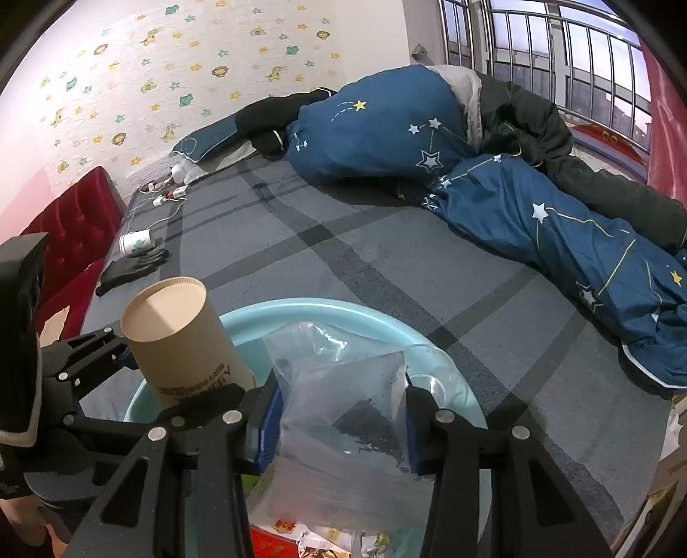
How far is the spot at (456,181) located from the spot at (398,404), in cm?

45.2

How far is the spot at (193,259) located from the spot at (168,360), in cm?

46.6

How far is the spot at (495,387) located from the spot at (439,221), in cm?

35.0

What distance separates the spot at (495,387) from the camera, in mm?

231

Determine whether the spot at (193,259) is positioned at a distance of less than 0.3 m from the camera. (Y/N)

N

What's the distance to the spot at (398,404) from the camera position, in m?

0.090

